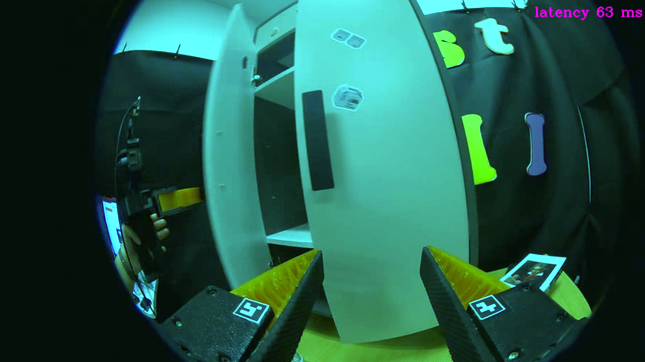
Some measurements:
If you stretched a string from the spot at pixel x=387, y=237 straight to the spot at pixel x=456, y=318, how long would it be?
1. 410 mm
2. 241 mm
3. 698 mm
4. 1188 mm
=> 2
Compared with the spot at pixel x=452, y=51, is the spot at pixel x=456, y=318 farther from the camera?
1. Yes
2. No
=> 2
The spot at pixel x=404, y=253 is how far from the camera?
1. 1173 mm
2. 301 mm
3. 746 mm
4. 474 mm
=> 2
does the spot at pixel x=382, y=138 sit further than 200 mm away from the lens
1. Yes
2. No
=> 1
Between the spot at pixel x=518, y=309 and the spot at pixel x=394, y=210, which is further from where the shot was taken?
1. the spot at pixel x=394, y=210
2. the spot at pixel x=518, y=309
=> 1
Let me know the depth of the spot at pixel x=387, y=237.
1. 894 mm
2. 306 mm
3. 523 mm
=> 2
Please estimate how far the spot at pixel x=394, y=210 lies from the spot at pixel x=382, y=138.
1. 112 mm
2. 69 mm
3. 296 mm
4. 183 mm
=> 1
